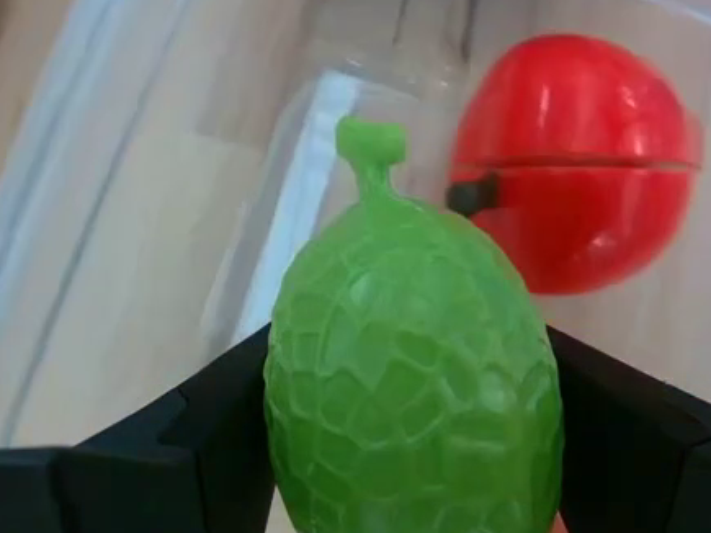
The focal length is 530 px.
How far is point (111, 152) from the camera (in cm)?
15.6
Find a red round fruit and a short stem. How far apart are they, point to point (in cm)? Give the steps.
Red round fruit: at (576, 159), depth ≈ 10.7 cm
Short stem: at (373, 151), depth ≈ 9.9 cm
Gap across the image ≈ 4.2 cm
Depth gap = 10.7 − 9.9 = 0.8 cm
Total distance = √(gap across the image² + depth gap²) = √(4.2² + 0.8²) = 4.3 cm
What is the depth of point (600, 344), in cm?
15.6
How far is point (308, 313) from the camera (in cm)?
7.6
